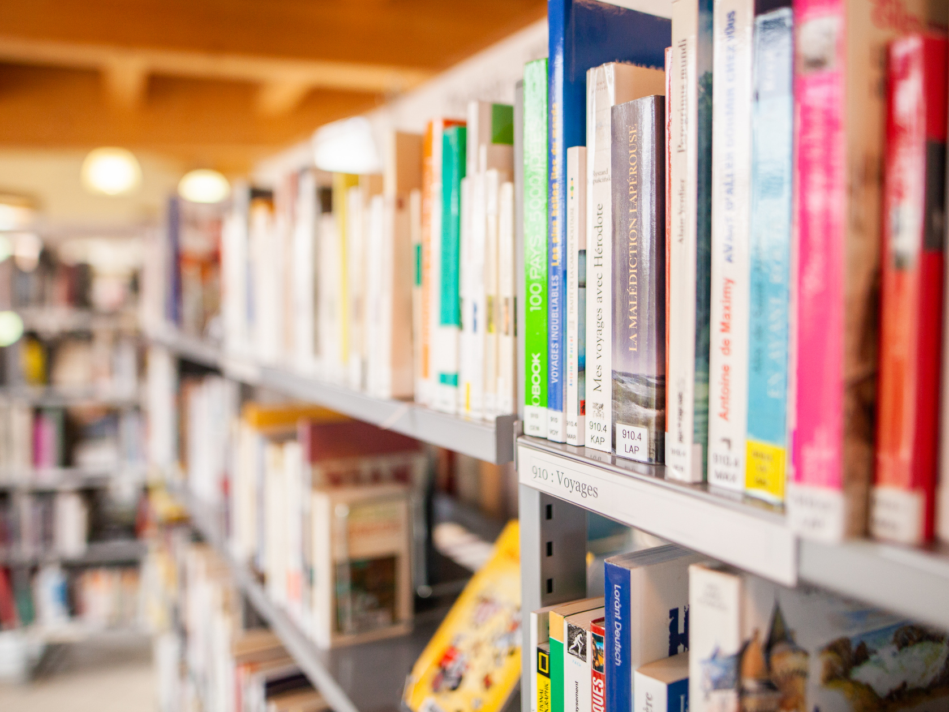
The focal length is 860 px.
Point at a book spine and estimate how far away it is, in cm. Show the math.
Pixel: (913, 291)
Edge pixels: (902, 539), (920, 35)
Size in pixels = sqrt((920 - 902)^2 + (539 - 35)^2) = 504 px
Real size ≈ 20.7 cm
Distance = focal length * real size / size in pixels = 860 * 20.7 / 504 = 35.3 cm
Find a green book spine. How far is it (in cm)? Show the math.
Pixel: (534, 247)
Edge pixels: (534, 434), (537, 59)
Size in pixels = sqrt((537 - 534)^2 + (434 - 59)^2) = 375 px
Real size ≈ 23.9 cm
Distance = focal length * real size / size in pixels = 860 * 23.9 / 375 = 54.8 cm
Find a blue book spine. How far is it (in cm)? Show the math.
Pixel: (770, 255)
Edge pixels: (767, 500), (774, 10)
Size in pixels = sqrt((774 - 767)^2 + (500 - 10)^2) = 490 px
Real size ≈ 22.6 cm
Distance = focal length * real size / size in pixels = 860 * 22.6 / 490 = 39.7 cm
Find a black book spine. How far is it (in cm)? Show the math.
Pixel: (636, 275)
Edge pixels: (636, 99), (639, 459)
Size in pixels = sqrt((639 - 636)^2 + (459 - 99)^2) = 360 px
Real size ≈ 19.8 cm
Distance = focal length * real size / size in pixels = 860 * 19.8 / 360 = 47.3 cm
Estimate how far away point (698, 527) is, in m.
0.419
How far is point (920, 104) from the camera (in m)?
0.351
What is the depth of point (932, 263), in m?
0.350
